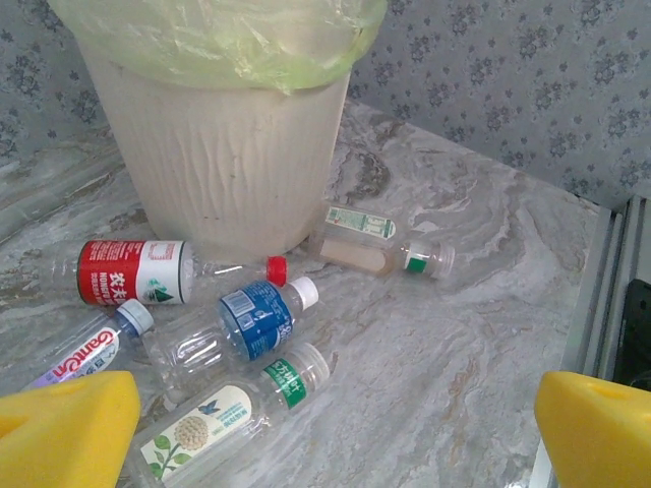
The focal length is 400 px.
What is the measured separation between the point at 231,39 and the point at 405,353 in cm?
31.8

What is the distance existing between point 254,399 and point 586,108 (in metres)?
0.647

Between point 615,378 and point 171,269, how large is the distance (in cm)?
46.0

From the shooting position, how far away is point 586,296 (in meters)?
0.489

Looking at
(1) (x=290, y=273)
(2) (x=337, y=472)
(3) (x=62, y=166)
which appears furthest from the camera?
(3) (x=62, y=166)

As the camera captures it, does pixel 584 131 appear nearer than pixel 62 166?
No

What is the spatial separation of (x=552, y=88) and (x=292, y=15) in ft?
1.787

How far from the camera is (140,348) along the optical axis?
37.6 cm

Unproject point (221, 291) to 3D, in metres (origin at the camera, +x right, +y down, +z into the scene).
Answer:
(-0.117, 0.050, 0.428)

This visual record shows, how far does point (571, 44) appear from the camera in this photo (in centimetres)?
58.3

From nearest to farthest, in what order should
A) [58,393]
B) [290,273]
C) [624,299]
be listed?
[58,393] → [290,273] → [624,299]

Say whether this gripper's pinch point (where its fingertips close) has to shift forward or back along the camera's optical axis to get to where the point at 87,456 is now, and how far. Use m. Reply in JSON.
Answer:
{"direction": "back", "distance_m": 0.017}

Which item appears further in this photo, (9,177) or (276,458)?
(9,177)

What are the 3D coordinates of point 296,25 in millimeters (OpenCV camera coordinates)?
(-22, -143, 258)

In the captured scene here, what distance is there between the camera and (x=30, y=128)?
1.733 feet

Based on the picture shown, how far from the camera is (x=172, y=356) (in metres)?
0.309

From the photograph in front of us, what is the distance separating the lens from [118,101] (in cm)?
31.4

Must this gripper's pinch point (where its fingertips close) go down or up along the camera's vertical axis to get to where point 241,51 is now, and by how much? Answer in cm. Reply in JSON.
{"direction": "up", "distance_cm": 16.0}

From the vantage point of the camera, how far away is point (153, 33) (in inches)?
9.43

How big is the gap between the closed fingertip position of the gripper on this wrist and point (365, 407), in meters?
0.295

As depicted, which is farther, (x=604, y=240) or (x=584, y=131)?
(x=584, y=131)

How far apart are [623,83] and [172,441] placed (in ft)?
2.358

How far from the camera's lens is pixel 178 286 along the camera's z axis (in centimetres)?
37.5

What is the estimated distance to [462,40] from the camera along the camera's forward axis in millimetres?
662

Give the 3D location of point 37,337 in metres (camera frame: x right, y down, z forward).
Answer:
(-0.276, 0.087, 0.371)

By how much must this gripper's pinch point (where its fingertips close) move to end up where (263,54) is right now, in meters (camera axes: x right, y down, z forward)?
(-0.045, -0.161, 0.169)

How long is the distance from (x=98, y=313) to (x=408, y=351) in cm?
31.3
